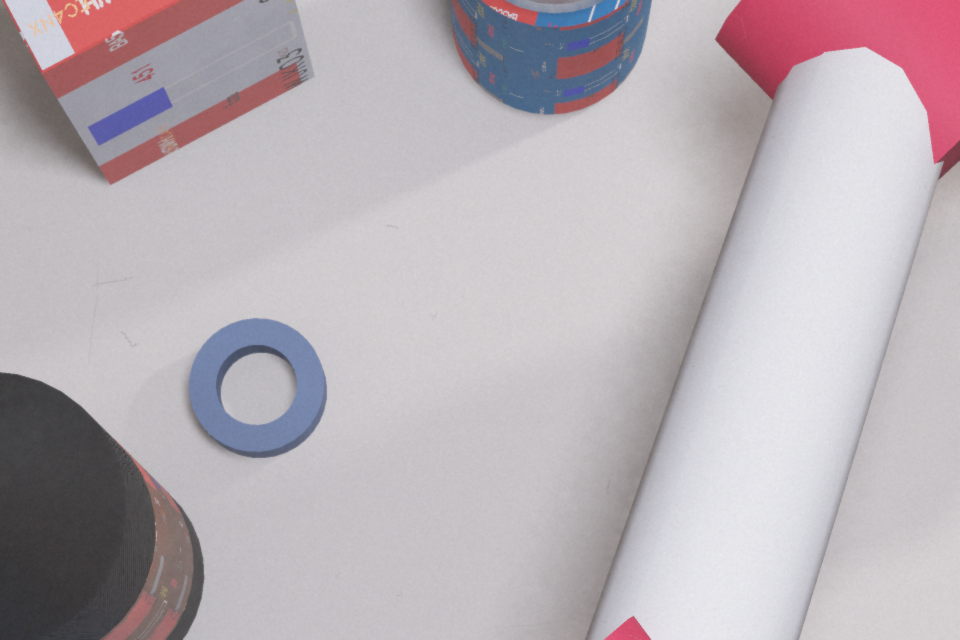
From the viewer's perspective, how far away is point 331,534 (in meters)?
1.106

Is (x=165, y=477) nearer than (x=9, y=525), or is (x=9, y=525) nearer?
(x=9, y=525)

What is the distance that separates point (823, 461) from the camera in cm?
81.7

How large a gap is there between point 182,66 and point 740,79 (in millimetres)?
239

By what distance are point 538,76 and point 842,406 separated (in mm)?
287

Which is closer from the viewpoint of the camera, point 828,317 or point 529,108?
point 828,317

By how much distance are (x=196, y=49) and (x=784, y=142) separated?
10.04 inches

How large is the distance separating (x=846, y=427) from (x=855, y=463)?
284 millimetres

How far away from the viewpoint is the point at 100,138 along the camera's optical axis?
42.02 inches

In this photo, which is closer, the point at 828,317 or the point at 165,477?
the point at 828,317

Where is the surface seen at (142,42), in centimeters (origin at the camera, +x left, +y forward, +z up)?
(12.0, 98.9, 9.9)

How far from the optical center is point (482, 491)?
1109mm

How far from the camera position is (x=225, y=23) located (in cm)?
101.7

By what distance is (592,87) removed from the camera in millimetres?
1103

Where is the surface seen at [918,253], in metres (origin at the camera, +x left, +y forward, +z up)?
(-0.177, 1.124, 0.027)

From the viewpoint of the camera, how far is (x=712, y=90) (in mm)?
1138

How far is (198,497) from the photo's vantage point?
1.109 m

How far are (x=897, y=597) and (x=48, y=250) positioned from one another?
368 millimetres

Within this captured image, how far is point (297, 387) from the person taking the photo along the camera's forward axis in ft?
3.602

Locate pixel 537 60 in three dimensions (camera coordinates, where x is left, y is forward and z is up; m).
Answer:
(-0.022, 1.053, 0.098)

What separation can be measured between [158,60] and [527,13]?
0.446 ft
